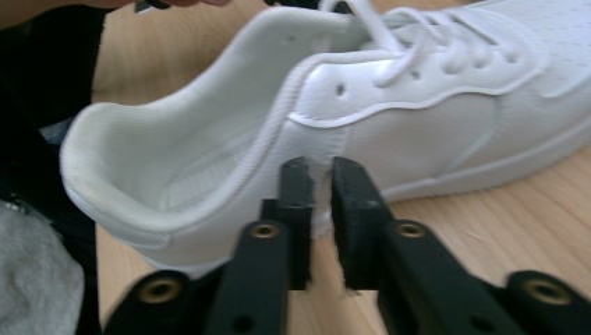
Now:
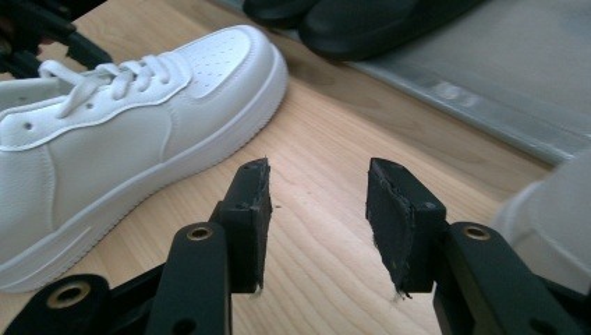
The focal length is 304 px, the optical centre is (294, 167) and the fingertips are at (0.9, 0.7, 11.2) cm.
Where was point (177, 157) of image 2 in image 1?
[458, 175]
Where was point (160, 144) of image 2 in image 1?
[458, 154]
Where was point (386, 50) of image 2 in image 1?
out of view
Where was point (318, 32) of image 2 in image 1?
out of view
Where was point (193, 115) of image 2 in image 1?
[525, 122]
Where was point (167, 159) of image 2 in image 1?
[444, 175]
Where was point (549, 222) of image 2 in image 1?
out of view
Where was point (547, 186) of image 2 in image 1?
out of view
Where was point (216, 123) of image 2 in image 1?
[538, 140]
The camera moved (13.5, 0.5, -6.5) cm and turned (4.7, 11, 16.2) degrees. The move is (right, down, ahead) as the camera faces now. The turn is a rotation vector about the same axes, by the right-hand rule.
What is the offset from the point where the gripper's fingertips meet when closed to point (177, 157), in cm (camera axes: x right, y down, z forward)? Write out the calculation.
In image 1: (458, 175)
Lens distortion: small
With the camera's turn undone = (458, 175) rotated by (-4.7, -11, -16.2) degrees = (389, 163)
Disparity in x = 389 - 177 = 212 px
Pixels from centre = 389 - 294 = 95 px
Depth = (focal length × move right - pixels from centre × move ahead) / disparity = (304 × 13.5 - 95 × (-6.5)) / 212 = (4104 - (-617.5)) / 212 = 4721.5 / 212 = 22.3 cm
Right of the camera = (x - centre x) × depth / focal length = (177 - 294) × 22.3 / 304 = -8.6 cm
Down from the camera = (y - centre y) × depth / focal length = (157 - 167) × 22.3 / 304 = -0.7 cm
From the fingertips = (right, down, depth) - fingertips = (-8.6, -0.7, 22.3) - (0.9, 0.7, 11.2) = (-9.5, -1.4, 11.1) cm
Between the fingers? no
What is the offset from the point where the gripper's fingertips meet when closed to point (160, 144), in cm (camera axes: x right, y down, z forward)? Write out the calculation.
In image 1: (458, 154)
Lens distortion: small
With the camera's turn undone = (458, 154) rotated by (-4.7, -11, -16.2) degrees = (383, 145)
Disparity in x = 383 - 160 = 223 px
Pixels from centre = 383 - 294 = 89 px
Depth = (focal length × move right - pixels from centre × move ahead) / disparity = (304 × 13.5 - 89 × (-6.5)) / 223 = (4104 - (-578.5)) / 223 = 4682.5 / 223 = 21.0 cm
Right of the camera = (x - centre x) × depth / focal length = (160 - 294) × 21.0 / 304 = -9.3 cm
Down from the camera = (y - centre y) × depth / focal length = (144 - 167) × 21.0 / 304 = -1.6 cm
From the fingertips = (right, down, depth) - fingertips = (-9.3, -1.6, 21.0) - (0.9, 0.7, 11.2) = (-10.2, -2.3, 9.8) cm
Between the fingers? no
